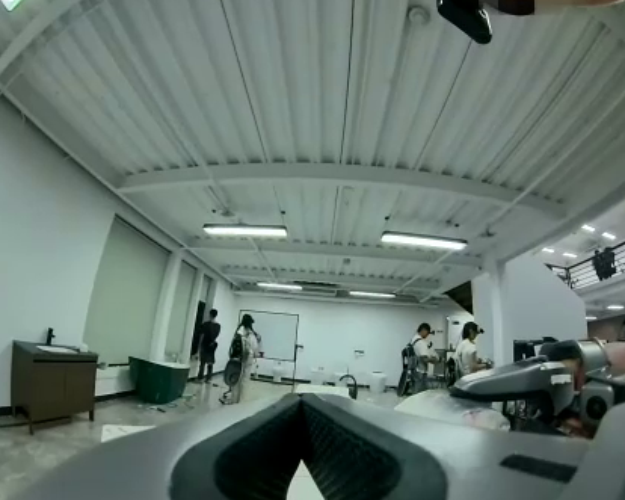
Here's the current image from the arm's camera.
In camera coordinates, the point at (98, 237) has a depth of 2.3 m.
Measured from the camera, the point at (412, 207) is 2.9 m away.
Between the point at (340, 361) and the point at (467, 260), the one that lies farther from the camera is the point at (340, 361).
